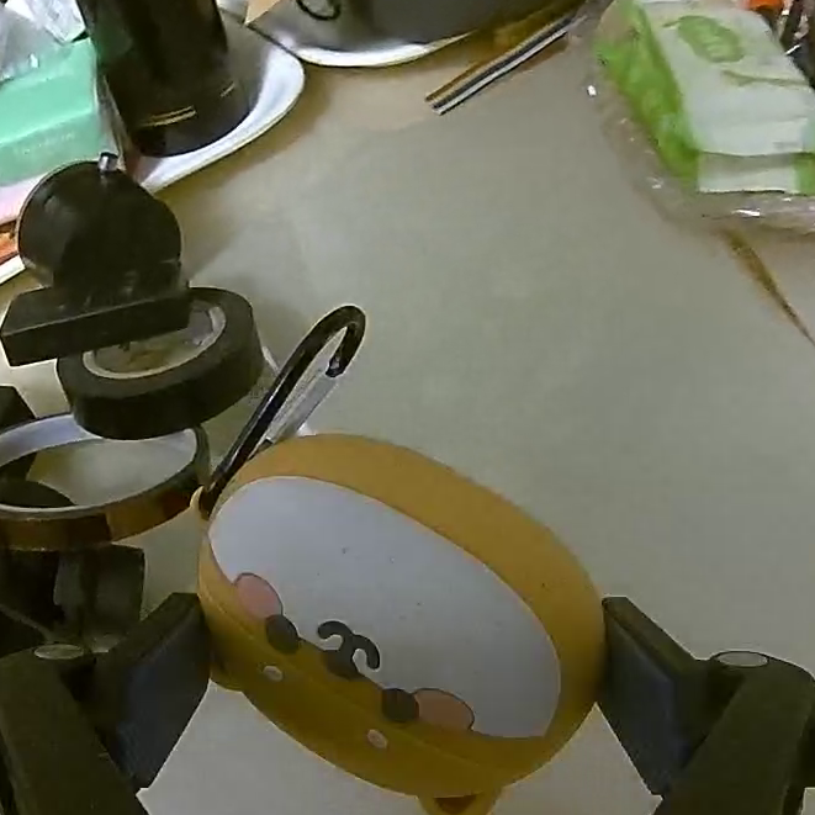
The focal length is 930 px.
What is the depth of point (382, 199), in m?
0.386
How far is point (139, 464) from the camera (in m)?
0.310
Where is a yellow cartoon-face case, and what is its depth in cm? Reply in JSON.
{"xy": [424, 636], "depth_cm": 11.4}
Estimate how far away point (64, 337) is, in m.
0.307
